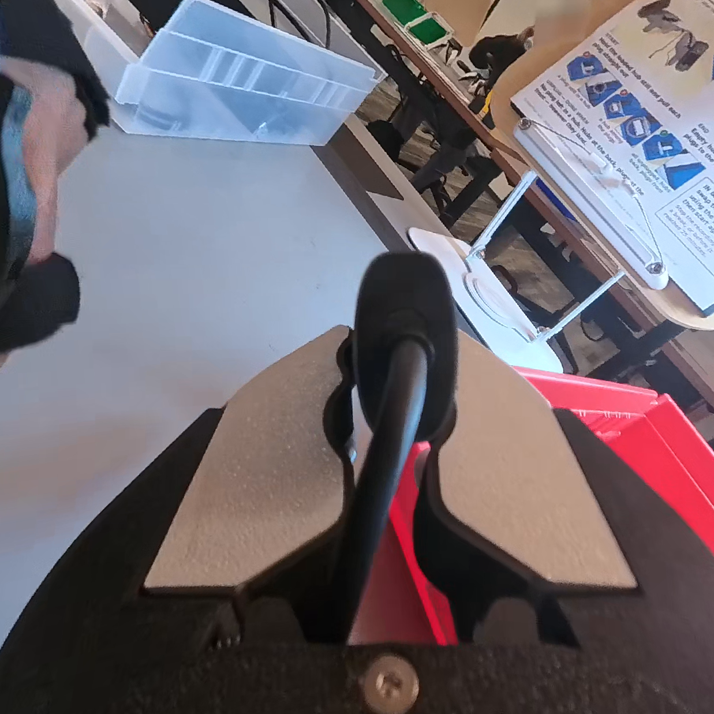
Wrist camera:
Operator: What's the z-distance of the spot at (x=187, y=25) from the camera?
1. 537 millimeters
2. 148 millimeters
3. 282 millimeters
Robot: 3
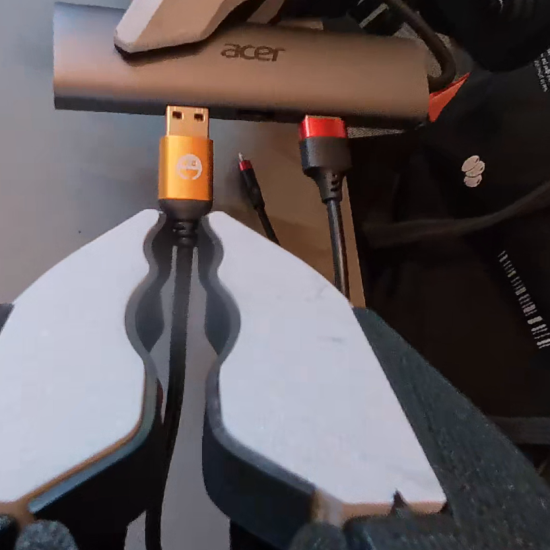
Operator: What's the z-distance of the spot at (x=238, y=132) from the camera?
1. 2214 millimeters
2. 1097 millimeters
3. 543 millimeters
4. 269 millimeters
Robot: 4
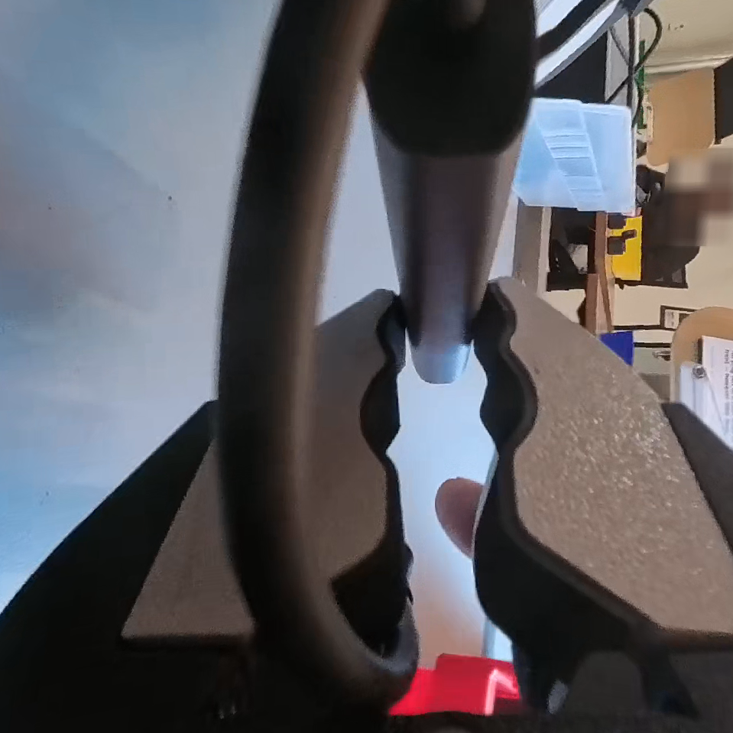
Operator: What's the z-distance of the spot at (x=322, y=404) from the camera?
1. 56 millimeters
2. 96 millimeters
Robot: 2
